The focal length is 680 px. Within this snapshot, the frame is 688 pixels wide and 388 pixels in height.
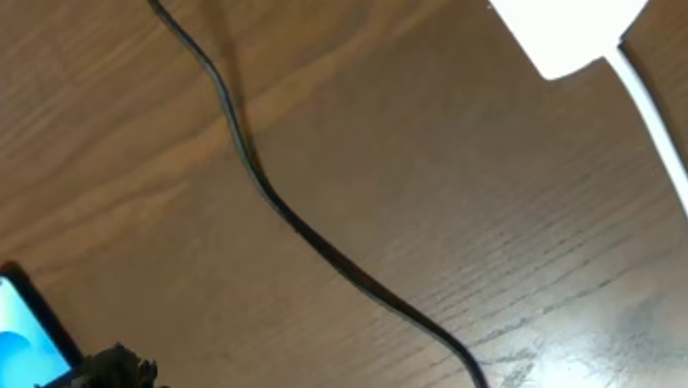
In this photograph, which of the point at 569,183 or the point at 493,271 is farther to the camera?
the point at 493,271

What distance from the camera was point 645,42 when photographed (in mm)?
304

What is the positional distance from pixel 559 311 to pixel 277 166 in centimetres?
16.9

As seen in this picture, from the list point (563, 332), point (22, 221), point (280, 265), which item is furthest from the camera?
point (22, 221)

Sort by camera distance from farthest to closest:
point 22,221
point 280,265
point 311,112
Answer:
1. point 22,221
2. point 280,265
3. point 311,112

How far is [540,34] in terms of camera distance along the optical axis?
0.972 ft

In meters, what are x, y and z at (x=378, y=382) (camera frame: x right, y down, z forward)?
(0.021, 0.104, 0.390)

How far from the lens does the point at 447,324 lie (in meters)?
0.368

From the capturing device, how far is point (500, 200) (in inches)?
13.54

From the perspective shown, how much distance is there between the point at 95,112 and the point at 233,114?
0.088m

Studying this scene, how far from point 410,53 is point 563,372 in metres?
0.185

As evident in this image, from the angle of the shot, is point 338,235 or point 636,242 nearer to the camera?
point 636,242

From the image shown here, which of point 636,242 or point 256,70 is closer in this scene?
point 636,242

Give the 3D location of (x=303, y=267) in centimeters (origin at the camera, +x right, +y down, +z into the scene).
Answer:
(-2.1, 4.0, 39.2)

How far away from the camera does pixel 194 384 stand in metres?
0.434

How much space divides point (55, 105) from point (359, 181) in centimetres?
19.1

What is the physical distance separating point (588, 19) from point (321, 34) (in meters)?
0.141

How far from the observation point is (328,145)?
37.2 centimetres

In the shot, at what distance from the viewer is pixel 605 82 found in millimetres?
313

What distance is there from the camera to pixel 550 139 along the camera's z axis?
0.328 m

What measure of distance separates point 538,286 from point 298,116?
156 millimetres

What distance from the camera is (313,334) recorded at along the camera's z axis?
398mm

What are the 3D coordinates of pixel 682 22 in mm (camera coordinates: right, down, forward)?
(160, -81, 296)
